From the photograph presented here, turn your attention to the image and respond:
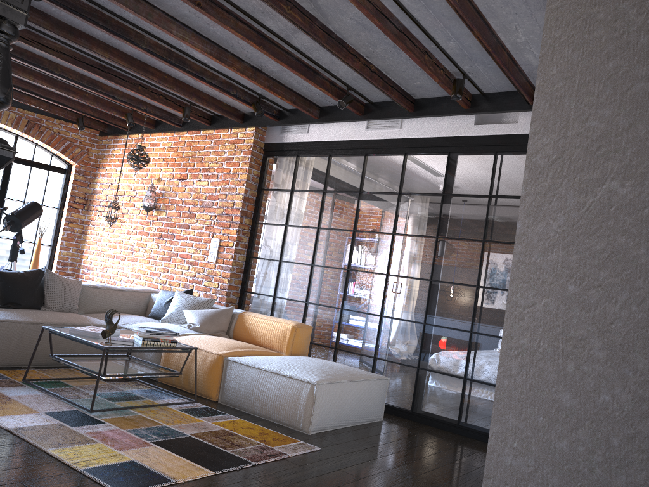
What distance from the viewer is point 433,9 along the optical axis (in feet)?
11.1

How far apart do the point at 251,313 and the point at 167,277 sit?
166 centimetres

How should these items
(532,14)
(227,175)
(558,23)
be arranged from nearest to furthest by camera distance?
(558,23) → (532,14) → (227,175)

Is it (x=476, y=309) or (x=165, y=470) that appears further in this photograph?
(x=476, y=309)

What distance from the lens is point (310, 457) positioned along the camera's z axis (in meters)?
3.24

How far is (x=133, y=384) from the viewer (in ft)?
14.3

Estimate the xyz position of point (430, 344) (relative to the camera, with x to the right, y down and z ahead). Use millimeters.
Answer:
(889, 821, 4735)

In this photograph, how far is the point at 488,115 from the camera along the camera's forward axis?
189 inches

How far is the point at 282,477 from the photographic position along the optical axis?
9.31 ft

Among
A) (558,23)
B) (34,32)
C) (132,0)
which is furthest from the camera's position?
(34,32)

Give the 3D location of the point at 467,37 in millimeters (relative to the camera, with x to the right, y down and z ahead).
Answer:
(930, -1366, 3656)

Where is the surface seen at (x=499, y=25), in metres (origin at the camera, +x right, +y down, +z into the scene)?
(1.07, -1.36, 3.45)

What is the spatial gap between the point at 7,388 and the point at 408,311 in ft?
10.1

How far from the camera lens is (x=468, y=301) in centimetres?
460

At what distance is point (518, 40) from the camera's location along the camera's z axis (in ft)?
11.8

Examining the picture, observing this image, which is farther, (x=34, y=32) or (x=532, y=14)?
(x=34, y=32)

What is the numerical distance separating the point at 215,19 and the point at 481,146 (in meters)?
2.37

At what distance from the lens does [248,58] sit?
180 inches

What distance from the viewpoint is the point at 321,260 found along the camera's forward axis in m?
5.53

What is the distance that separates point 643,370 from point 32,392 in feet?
12.8

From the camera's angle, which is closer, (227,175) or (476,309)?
(476,309)

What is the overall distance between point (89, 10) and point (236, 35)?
1.13 m

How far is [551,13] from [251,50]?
4.06 meters
